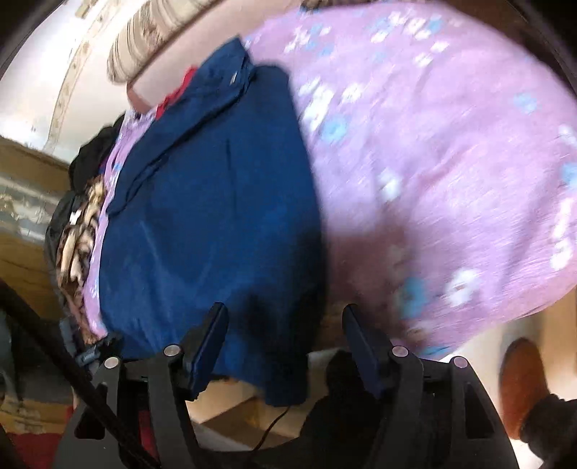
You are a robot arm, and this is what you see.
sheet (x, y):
column 451, row 162
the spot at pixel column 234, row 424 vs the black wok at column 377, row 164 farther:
can't see any black wok
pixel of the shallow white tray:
not found
